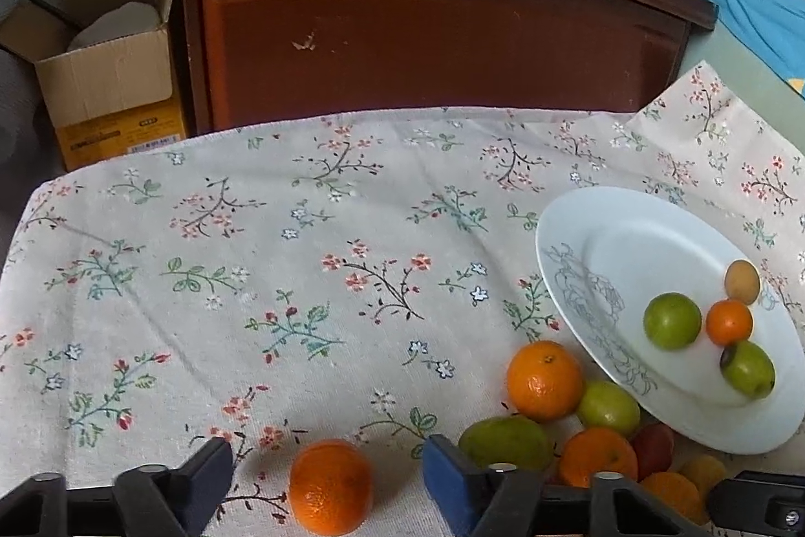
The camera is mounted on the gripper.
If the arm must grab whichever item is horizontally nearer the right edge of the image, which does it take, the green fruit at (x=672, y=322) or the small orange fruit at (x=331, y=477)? the green fruit
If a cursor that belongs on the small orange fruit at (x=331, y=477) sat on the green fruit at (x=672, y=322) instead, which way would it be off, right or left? right
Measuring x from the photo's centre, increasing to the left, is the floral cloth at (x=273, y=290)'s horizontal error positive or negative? positive
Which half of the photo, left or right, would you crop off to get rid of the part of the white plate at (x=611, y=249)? right
